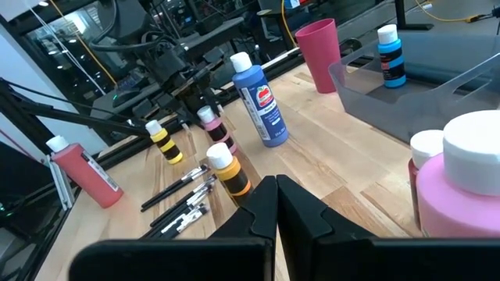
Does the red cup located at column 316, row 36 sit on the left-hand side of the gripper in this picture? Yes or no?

no

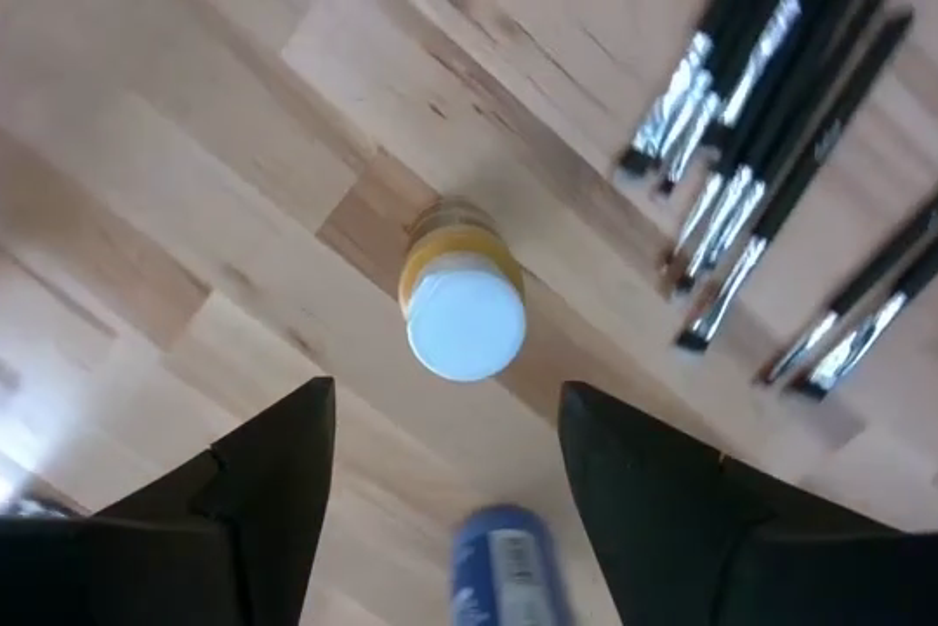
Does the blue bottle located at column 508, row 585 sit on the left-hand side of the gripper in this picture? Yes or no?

no

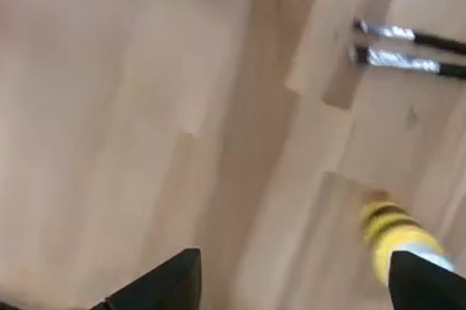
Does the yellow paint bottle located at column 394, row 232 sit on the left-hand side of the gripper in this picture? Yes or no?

no

